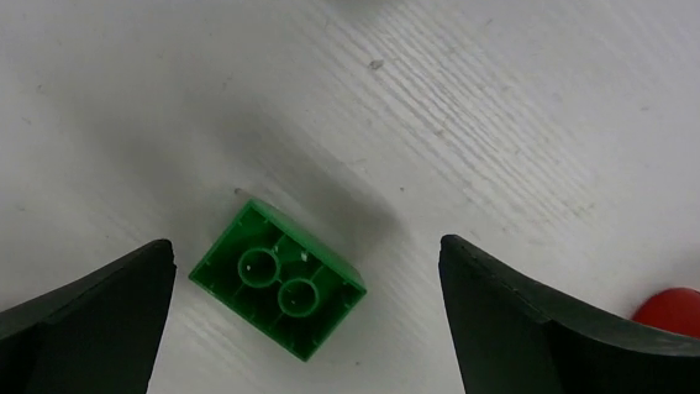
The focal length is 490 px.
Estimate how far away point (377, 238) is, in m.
0.18
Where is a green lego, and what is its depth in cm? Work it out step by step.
Location: (267, 268)
Edge pixels: (222, 235), (338, 322)
Apparent size = sqrt((338 - 222)^2 + (322 - 235)^2) = 145 px
Physical size ≈ 4.7 cm
Depth = focal length * physical size / apparent size = 490 * 4.7 / 145 = 15.9 cm
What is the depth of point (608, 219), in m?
0.18
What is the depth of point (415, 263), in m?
0.18
